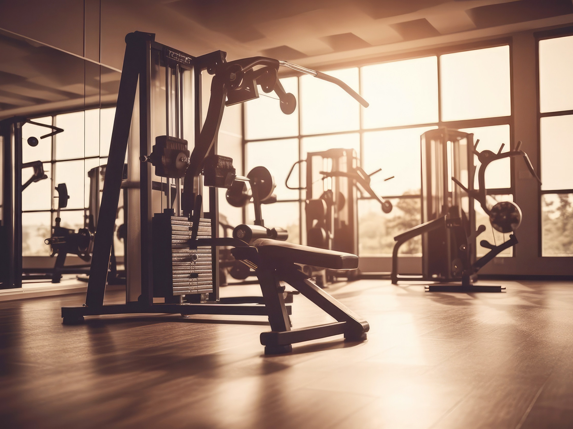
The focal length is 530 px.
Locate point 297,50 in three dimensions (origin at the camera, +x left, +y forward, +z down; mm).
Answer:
(-159, 7798, -2426)

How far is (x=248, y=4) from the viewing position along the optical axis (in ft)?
20.4

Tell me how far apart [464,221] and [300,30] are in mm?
3278

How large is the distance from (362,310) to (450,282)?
9.85 feet

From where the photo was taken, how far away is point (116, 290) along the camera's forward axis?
584cm

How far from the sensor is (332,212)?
701cm

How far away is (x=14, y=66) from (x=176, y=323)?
3422mm

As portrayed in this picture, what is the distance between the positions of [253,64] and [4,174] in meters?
3.25

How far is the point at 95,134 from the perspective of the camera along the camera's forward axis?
18.1ft

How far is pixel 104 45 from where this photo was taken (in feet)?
19.9

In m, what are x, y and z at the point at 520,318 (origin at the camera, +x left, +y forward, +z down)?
(-1.43, 3.23, 0.64)

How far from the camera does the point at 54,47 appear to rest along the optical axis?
5451 mm

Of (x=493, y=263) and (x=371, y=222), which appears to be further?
(x=371, y=222)

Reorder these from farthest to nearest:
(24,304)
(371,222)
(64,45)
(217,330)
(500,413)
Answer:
(371,222)
(64,45)
(24,304)
(217,330)
(500,413)

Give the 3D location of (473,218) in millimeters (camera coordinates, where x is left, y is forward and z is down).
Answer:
(-2095, 5923, 48)

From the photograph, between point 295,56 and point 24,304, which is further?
point 295,56

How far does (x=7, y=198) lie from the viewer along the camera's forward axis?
498cm

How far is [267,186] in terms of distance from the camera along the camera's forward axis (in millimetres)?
3958

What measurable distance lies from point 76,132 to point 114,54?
1280 millimetres

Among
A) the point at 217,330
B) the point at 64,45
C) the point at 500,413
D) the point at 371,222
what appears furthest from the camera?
the point at 371,222

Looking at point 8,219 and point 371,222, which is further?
point 371,222

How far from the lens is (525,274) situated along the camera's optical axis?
7.09m

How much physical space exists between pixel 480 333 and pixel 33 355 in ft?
6.90
